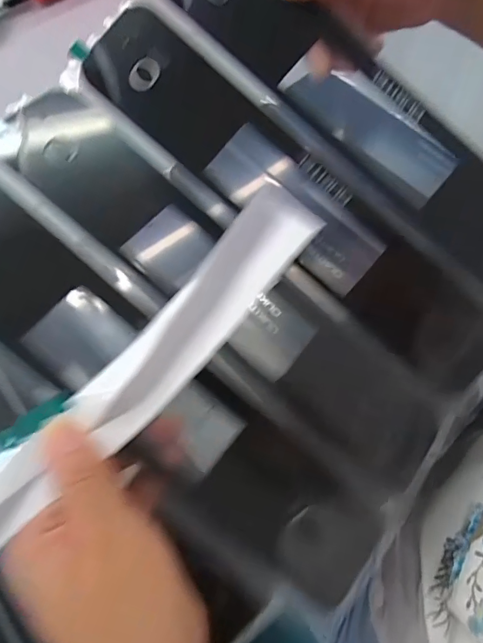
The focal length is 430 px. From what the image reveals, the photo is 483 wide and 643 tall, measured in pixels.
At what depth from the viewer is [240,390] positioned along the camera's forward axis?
0.242 meters

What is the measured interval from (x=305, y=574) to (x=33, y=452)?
0.486ft

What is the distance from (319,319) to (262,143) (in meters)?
0.114

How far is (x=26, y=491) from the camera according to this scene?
0.190 meters

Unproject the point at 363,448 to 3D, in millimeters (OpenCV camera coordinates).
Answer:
(74, 75, 248)

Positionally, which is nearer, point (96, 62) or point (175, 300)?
point (175, 300)

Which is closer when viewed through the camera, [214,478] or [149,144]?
[214,478]

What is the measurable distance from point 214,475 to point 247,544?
0.127ft

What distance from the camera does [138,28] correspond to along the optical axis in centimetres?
26.0

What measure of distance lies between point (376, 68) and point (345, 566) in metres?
0.290

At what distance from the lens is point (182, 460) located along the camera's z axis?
231mm

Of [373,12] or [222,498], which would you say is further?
[373,12]

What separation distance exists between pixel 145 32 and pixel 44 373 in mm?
210

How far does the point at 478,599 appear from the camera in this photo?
0.203m

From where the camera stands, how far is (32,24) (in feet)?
1.734

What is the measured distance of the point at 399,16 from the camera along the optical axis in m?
0.272

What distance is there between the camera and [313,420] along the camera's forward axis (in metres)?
0.248

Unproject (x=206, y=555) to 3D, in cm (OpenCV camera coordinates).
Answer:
(-1.6, 11.9, 22.2)

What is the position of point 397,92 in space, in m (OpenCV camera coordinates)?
(0.100, -0.144, 0.256)

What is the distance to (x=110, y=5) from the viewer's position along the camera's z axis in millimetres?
498

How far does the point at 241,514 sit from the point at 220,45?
0.275 meters
